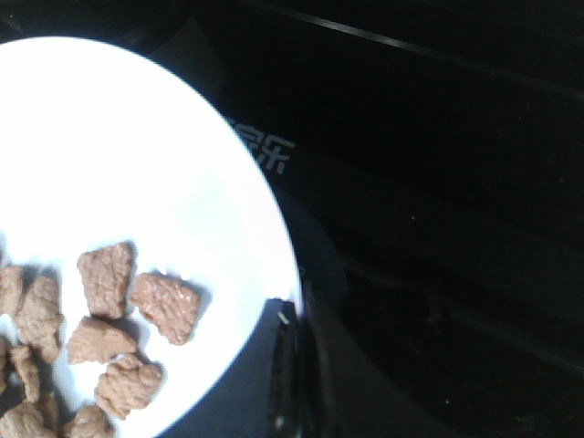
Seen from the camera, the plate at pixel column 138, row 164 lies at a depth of 14 cm.
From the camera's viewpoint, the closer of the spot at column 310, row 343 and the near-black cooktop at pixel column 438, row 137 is the spot at column 310, row 343.
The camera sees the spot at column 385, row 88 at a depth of 19 cm.
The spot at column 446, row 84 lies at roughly 19 cm from the camera.
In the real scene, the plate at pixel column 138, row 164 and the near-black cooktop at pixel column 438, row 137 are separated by 12 cm, point to point.
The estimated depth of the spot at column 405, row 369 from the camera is 17 cm.
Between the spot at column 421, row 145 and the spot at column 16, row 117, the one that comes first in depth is the spot at column 16, row 117.
